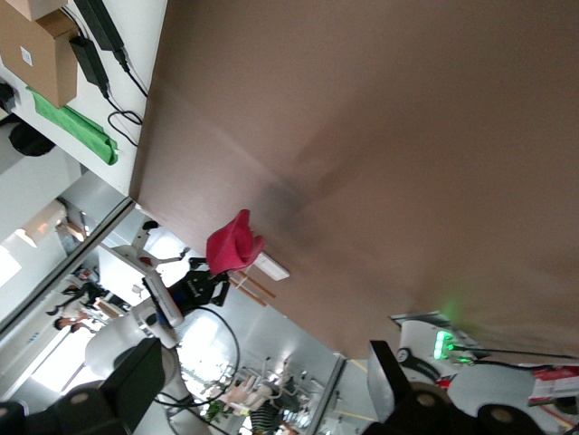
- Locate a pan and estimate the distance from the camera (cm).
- I'd need a view that shows the pan, and this one doesn't.
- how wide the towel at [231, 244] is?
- 12.0cm wide.
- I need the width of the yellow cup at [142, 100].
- This photo doesn't show any yellow cup.
